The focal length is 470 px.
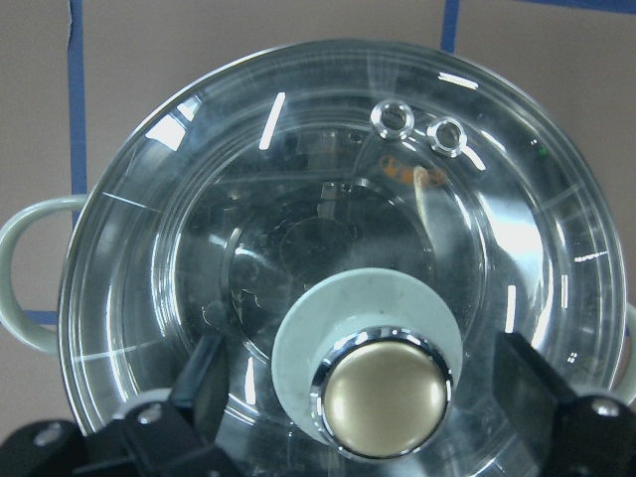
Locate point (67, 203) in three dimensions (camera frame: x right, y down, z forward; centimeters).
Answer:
(-10.7, -1.4, 19.1)

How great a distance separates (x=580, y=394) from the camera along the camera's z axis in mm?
112

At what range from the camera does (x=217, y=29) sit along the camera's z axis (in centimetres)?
29.6

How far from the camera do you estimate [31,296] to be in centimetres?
31.5

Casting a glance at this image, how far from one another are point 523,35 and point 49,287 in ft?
1.20

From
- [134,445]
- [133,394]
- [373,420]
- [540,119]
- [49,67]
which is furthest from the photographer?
[49,67]

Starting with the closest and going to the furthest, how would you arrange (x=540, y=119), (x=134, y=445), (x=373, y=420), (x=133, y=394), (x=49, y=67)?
(x=134, y=445) → (x=373, y=420) → (x=540, y=119) → (x=133, y=394) → (x=49, y=67)

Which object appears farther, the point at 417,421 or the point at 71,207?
the point at 71,207

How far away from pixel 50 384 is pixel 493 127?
0.33m

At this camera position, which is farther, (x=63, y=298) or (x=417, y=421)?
(x=63, y=298)

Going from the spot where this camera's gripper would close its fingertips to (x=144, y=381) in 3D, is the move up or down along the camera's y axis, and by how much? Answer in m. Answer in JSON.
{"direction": "down", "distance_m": 0.027}

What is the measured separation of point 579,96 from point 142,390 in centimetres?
33.1

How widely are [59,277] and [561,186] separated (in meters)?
0.31

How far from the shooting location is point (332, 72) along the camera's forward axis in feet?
0.60

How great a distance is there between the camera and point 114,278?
194 millimetres

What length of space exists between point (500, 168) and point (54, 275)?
0.948 feet

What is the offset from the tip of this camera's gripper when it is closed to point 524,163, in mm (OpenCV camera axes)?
(72, -70, 36)

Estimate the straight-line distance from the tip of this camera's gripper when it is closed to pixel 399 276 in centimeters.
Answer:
2.9

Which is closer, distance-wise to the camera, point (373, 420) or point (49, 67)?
point (373, 420)

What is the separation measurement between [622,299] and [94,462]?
20.3cm

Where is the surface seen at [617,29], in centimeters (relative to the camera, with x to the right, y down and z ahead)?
(20.2, -14.4, 32.0)

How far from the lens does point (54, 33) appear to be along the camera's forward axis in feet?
0.95

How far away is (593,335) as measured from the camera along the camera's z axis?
0.21 m

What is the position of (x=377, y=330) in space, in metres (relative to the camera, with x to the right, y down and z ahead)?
(0.015, 0.028, 0.141)

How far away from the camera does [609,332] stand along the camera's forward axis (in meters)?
0.20

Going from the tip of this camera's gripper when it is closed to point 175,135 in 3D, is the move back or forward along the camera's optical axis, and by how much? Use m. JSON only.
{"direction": "forward", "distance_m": 0.023}

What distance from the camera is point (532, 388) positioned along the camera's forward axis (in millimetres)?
119
